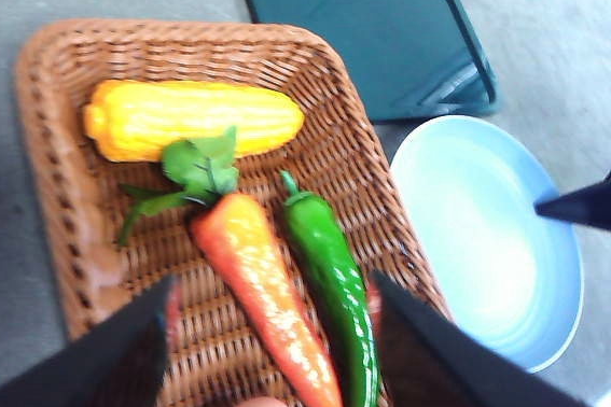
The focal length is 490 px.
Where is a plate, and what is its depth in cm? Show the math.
Location: (507, 264)
Edge pixels: (445, 116), (551, 363)
Size in the image = √((551 − 445)² + (363 − 116)²) = 269 px
Physical size ≈ 21.3 cm
Distance from the camera = focal length × physical size ÷ size in the image = 490 × 21.3 ÷ 269 = 38.8 cm
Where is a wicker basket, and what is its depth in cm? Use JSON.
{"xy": [221, 366], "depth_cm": 27.1}
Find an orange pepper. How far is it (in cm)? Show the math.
Location: (234, 235)
Edge pixels: (216, 206), (340, 392)
Size in the image = √((340 − 216)² + (392 − 206)²) = 224 px
Physical size ≈ 12.7 cm
Distance from the camera = focal length × physical size ÷ size in the image = 490 × 12.7 ÷ 224 = 27.8 cm
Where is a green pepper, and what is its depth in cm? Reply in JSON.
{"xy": [329, 269], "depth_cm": 29.0}
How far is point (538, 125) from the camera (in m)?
0.537
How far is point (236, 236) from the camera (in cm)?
26.3
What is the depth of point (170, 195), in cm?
25.1
